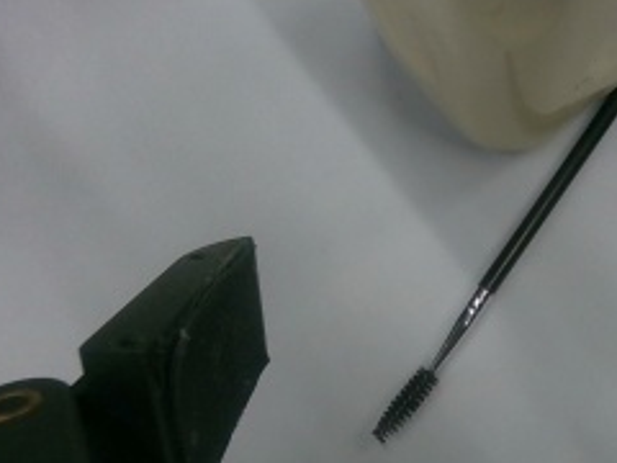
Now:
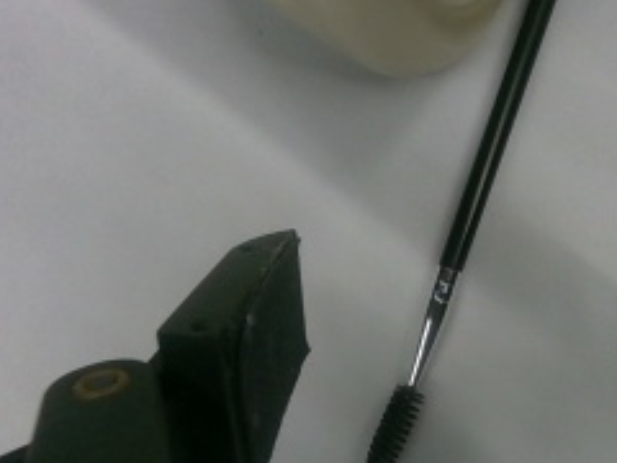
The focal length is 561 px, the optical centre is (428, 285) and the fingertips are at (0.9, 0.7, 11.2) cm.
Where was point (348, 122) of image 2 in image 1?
[441, 172]
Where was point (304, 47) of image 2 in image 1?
[425, 115]
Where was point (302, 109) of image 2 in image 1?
[411, 155]
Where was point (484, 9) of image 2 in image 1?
[557, 119]
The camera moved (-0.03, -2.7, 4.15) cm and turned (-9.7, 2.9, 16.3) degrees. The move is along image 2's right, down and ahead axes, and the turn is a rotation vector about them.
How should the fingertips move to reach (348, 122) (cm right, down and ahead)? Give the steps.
Match in image 1: (441, 172)
Lens distortion: small
With the camera's turn undone = (441, 172) rotated by (9.7, -2.9, -16.3) degrees = (365, 75)
Parallax in y = 75 - 122 = -47 px
Pixels from centre = 75 - 285 = -210 px
Depth = (focal length * move down - pixels from centre * move ahead) / parallax = (561 * (-2.7) - (-210) * 4.15) / (-47) = (-1514.7 - (-871.5)) / (-47) = -643.2 / (-47) = 13.7 cm
Right of the camera = (x - centre x) * depth / focal length = (348 - 428) * 13.7 / 561 = -2.0 cm
Down from the camera = (y - centre y) * depth / focal length = (122 - 285) * 13.7 / 561 = -4.0 cm
From the fingertips = (right, down, depth) - fingertips = (-2.0, -4.0, 13.7) - (0.9, 0.7, 11.2) = (-2.9, -4.7, 2.5) cm
Would closing now pinch that exact spot? no
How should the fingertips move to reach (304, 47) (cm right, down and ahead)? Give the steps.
Match in image 1: (425, 115)
Lens distortion: small
With the camera's turn undone = (425, 115) rotated by (9.7, -2.9, -16.3) degrees = (330, 18)
Parallax in y = 18 - 47 = -29 px
Pixels from centre = 18 - 285 = -267 px
Depth = (focal length * move down - pixels from centre * move ahead) / parallax = (561 * (-2.7) - (-267) * 4.15) / (-29) = (-1514.7 - (-1108.05)) / (-29) = -406.65 / (-29) = 14.0 cm
Right of the camera = (x - centre x) * depth / focal length = (304 - 428) * 14.0 / 561 = -3.1 cm
Down from the camera = (y - centre y) * depth / focal length = (47 - 285) * 14.0 / 561 = -5.9 cm
From the fingertips = (right, down, depth) - fingertips = (-3.1, -5.9, 14.0) - (0.9, 0.7, 11.2) = (-4.0, -6.6, 2.8) cm
Would closing now pinch that exact spot? no
